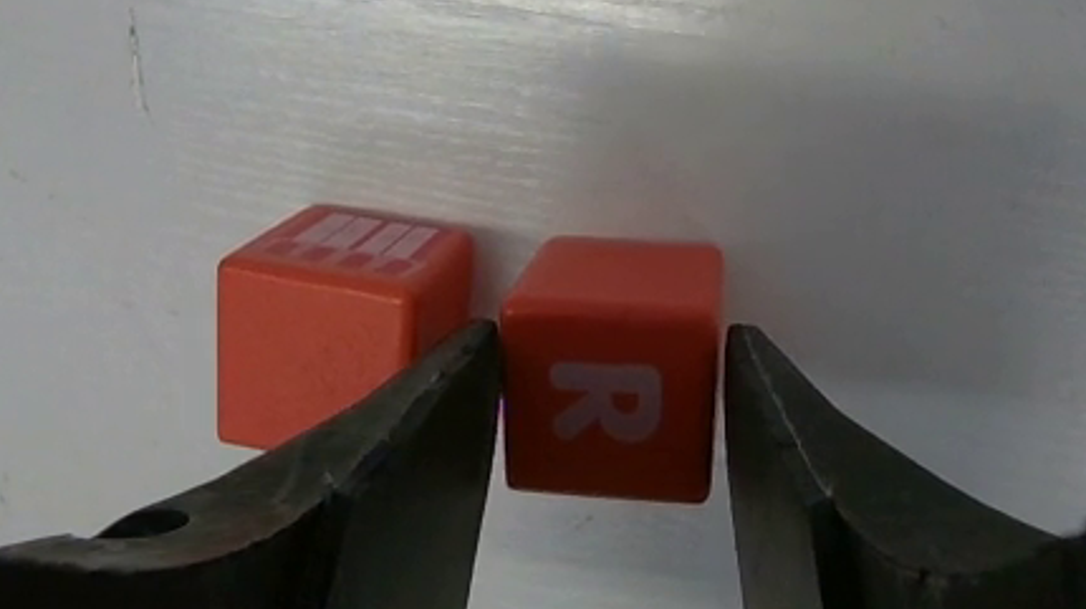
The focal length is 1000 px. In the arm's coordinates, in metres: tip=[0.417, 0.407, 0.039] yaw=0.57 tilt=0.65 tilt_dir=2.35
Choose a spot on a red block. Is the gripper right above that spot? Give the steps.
Red block: pixel (609, 322)
Going straight down, the gripper lands at: (607, 347)
Error right in the picture ≈ 0.003 m
Error up in the picture ≈ 0.008 m
Picture right, in the arm's axes = (cos(yaw), sin(yaw)) = (cos(0.57), sin(0.57)) = (0.842, 0.540)
Picture up, in the arm's axes = (-sin(yaw), cos(yaw)) = (-0.540, 0.842)
Move = error right * picture right + error up * picture up = 0.003 * (0.842, 0.540) + 0.008 * (-0.540, 0.842) = (-0.002, 0.008) m
New position = tip + move = (0.417, 0.407) + (-0.002, 0.008) = (0.415, 0.415) m
Distance to move = sqrt((-0.002)^2 + 0.008^2) = 0.008 m
Lined up (within 0.02 m)? 0.008 < 0.02, so yes
